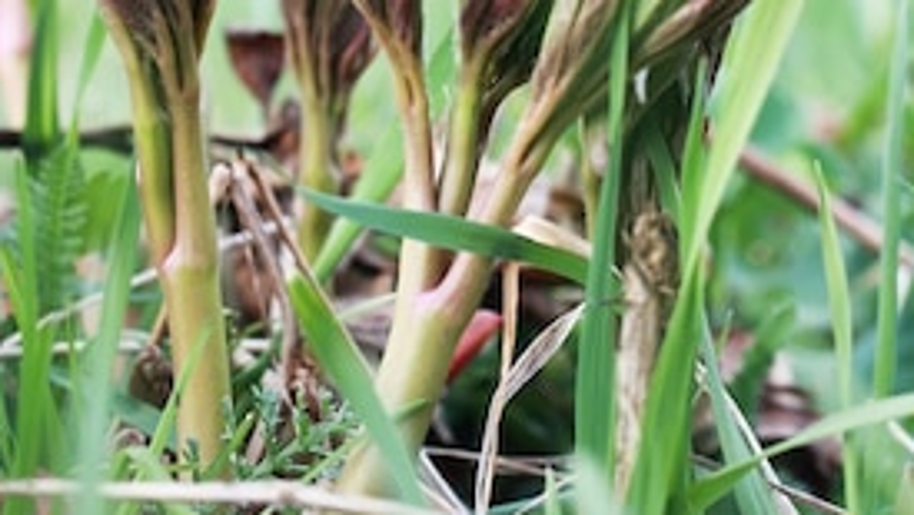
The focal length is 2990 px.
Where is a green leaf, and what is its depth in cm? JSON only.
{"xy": [453, 234], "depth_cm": 42.2}
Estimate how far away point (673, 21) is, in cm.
42.3
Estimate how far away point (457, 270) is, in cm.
43.5
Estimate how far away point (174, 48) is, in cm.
44.1
